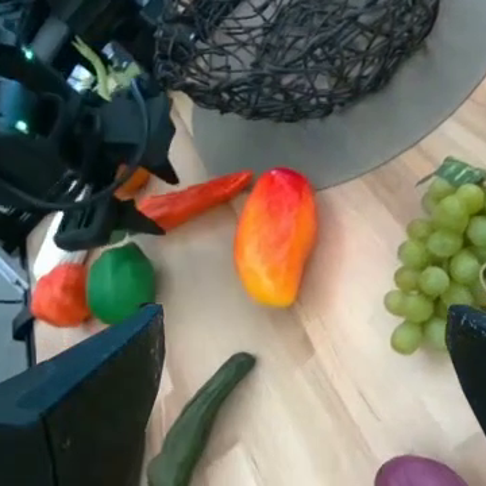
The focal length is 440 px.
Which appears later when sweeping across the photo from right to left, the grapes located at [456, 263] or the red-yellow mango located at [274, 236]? The red-yellow mango.
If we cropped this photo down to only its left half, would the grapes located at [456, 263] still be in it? No.
